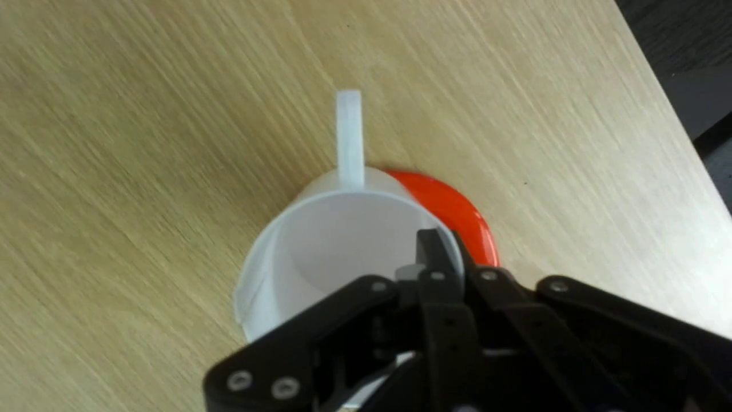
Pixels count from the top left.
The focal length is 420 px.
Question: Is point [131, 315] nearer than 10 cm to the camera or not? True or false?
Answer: false

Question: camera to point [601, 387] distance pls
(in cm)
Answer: about 7.5 cm

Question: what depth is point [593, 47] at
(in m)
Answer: about 0.243 m

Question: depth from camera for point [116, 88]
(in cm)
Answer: about 20.8 cm

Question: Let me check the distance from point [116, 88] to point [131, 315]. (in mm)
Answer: about 120 mm

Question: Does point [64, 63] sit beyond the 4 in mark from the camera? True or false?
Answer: true

